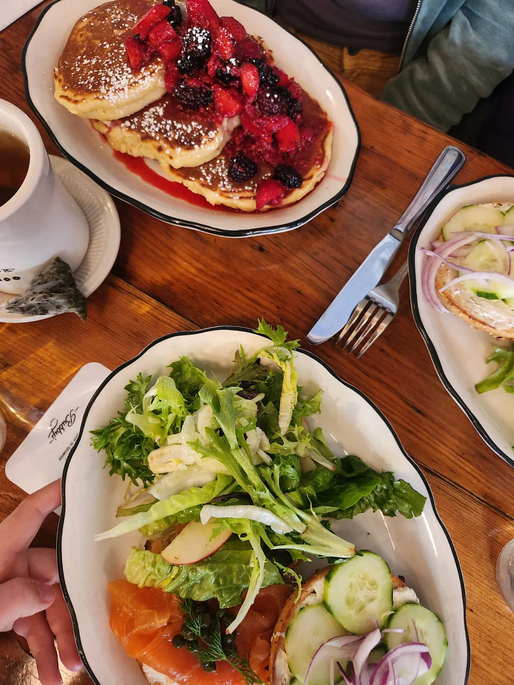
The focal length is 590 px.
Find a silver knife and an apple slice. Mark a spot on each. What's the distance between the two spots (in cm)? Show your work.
Silver knife: at (385, 249), depth ≈ 49.1 cm
Apple slice: at (195, 543), depth ≈ 43.9 cm
Offset across the image ≈ 27.4 cm
Depth offset = 49.1 − 43.9 = 5.2 cm
Total distance = √(offset across the image² + depth offset²) = √(27.4² + 5.2²) = 27.9 cm
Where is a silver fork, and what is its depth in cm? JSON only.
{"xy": [373, 314], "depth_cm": 48.4}
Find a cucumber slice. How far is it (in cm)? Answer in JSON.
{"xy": [360, 593], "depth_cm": 43.6}
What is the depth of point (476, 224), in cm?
47.0
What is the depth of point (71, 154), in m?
0.470
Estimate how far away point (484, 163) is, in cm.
51.1
